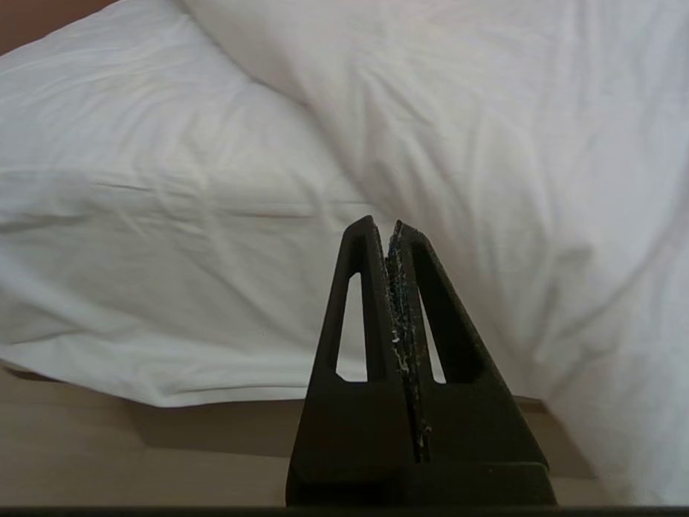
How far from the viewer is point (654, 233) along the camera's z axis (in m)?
0.291

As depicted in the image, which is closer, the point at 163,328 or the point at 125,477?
the point at 163,328

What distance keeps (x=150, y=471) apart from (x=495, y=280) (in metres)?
0.676

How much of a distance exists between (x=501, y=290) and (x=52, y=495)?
77.2 centimetres

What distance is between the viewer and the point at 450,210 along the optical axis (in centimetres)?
34.5

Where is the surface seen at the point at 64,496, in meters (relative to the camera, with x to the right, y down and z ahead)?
(-0.433, 0.367, 0.747)

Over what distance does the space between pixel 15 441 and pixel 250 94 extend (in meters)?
0.736

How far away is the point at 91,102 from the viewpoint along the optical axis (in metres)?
0.480

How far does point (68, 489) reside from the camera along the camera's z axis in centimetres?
75.0

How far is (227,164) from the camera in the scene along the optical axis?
42.4cm

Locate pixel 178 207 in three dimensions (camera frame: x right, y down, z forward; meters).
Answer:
(-0.148, -0.046, 0.431)

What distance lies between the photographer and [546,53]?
0.361 metres

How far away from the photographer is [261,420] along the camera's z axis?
32.62 inches

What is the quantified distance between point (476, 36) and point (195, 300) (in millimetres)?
359

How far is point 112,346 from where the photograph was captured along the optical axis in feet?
1.776

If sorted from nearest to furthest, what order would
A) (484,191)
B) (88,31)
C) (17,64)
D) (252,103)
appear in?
(484,191)
(252,103)
(17,64)
(88,31)

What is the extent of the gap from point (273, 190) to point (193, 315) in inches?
7.10

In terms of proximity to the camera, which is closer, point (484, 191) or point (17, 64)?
point (484, 191)

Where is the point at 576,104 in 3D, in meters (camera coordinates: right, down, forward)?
(0.164, -0.109, 0.337)

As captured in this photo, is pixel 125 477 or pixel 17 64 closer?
pixel 17 64

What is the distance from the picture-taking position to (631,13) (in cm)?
36.3

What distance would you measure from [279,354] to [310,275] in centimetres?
11.6

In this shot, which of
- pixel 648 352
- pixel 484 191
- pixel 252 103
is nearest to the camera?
pixel 648 352
